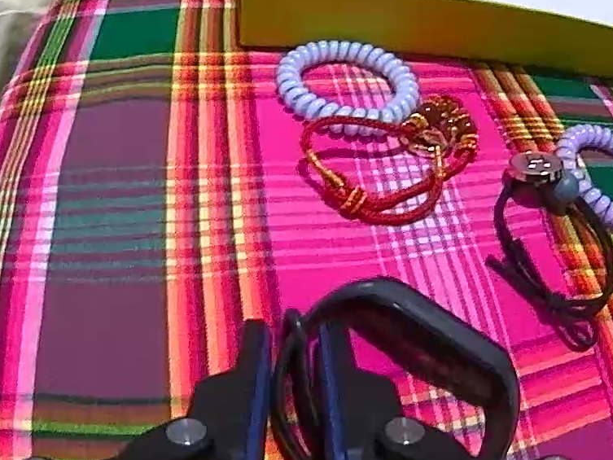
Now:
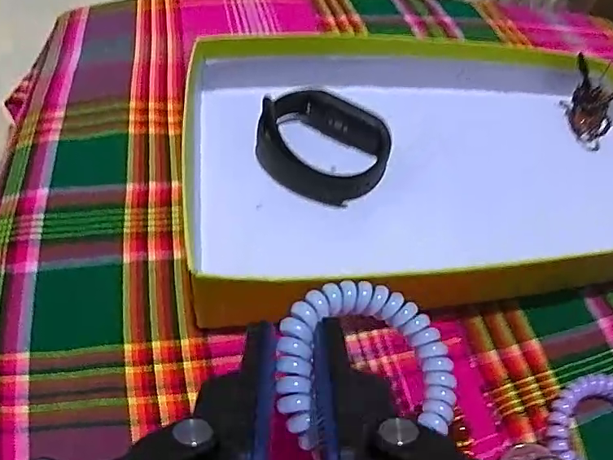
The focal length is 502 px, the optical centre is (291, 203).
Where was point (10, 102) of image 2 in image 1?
out of view
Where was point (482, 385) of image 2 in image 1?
[492, 113]
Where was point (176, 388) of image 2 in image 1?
[217, 79]
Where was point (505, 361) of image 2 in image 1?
[513, 103]
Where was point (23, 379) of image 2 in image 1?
[80, 77]
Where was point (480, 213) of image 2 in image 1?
hidden
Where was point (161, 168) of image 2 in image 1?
out of view
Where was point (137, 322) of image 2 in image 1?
[189, 40]
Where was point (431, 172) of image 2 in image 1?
out of view
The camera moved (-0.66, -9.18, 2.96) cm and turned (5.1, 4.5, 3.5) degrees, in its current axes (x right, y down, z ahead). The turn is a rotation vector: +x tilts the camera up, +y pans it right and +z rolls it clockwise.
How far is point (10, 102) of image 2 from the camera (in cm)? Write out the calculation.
Same point in image 1: out of view, so can't triangulate
Estimated depth ~ 35.4 cm
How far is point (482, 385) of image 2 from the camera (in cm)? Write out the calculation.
Same point in image 1: (492, 113)
Lens distortion: too large to triangulate
Estimated depth ~ 16.8 cm
